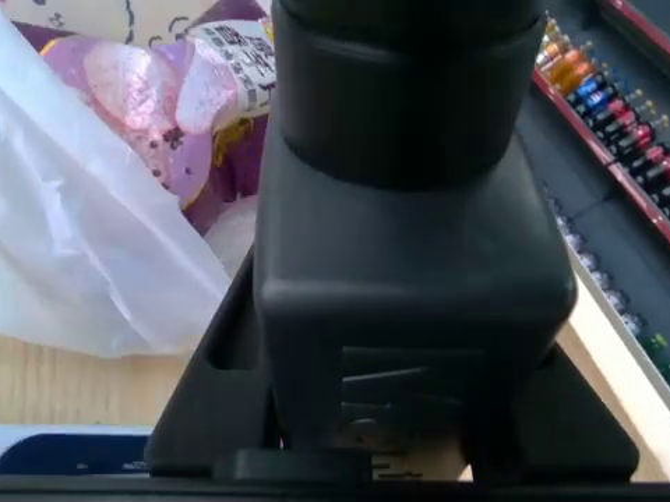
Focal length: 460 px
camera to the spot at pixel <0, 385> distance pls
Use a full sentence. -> Judging by eye, the spot at pixel <0, 385> is 16.8 centimeters from the camera.
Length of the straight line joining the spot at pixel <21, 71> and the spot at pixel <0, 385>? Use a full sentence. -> The actual distance between the spot at pixel <21, 71> and the spot at pixel <0, 385> is close to 11.4 centimeters.
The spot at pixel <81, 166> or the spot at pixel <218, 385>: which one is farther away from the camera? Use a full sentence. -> In terms of distance to the camera, between the spot at pixel <81, 166> and the spot at pixel <218, 385> the larger belongs to the spot at pixel <81, 166>.
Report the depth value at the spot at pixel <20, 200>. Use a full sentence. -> The image puts the spot at pixel <20, 200> at a depth of 14.8 centimeters.
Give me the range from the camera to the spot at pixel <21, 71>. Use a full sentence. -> The spot at pixel <21, 71> is at a depth of 12.9 centimeters.
